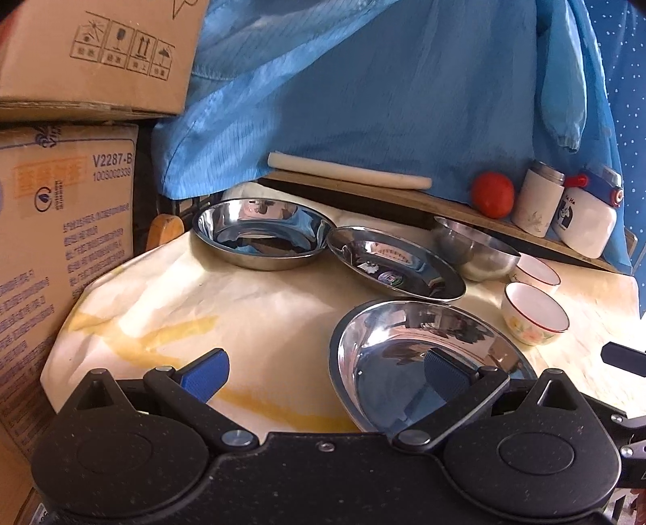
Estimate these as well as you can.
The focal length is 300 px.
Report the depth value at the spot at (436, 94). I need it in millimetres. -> Roughly 366 millimetres from the viewpoint.
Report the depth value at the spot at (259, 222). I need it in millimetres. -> Roughly 357 millimetres from the viewpoint.
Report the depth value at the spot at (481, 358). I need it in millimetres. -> Roughly 220 millimetres from the viewpoint.
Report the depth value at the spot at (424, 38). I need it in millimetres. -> Roughly 324 millimetres from the viewpoint.
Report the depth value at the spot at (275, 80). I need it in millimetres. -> Roughly 268 millimetres from the viewpoint.
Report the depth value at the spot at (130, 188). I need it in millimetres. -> Roughly 219 millimetres from the viewpoint.
